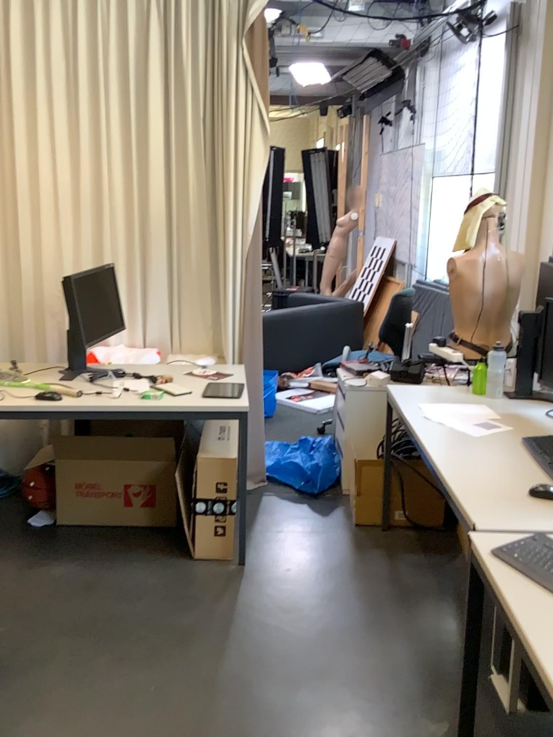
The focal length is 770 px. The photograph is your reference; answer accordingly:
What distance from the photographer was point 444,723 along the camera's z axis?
2453mm

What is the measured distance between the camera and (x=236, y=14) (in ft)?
12.5

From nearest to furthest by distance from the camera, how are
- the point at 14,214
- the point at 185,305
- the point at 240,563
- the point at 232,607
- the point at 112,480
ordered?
the point at 232,607 → the point at 240,563 → the point at 112,480 → the point at 14,214 → the point at 185,305

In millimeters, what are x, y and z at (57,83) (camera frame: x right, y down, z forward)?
(-1120, -1462, 3896)

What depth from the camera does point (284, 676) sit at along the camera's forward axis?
8.73ft

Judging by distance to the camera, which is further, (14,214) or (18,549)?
(14,214)

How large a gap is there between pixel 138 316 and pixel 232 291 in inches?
22.4

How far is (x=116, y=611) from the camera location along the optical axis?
3030mm

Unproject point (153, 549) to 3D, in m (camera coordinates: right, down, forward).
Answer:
(-0.56, 0.82, 3.56)

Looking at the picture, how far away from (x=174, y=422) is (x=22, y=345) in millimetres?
1246

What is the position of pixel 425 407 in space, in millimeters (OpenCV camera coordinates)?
(642, 166, 3351)

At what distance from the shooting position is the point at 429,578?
3.33 metres

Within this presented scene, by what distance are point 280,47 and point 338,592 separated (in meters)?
3.24

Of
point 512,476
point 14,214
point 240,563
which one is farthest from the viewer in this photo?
point 14,214

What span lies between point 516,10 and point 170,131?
6.46 feet

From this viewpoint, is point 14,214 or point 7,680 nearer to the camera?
point 7,680

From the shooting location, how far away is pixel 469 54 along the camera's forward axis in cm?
483

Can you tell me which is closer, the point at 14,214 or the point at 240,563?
the point at 240,563

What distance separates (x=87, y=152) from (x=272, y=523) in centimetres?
214

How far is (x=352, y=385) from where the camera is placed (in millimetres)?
4253

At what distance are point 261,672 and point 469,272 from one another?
2068 millimetres

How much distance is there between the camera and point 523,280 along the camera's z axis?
149 inches

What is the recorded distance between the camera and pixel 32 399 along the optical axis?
129 inches
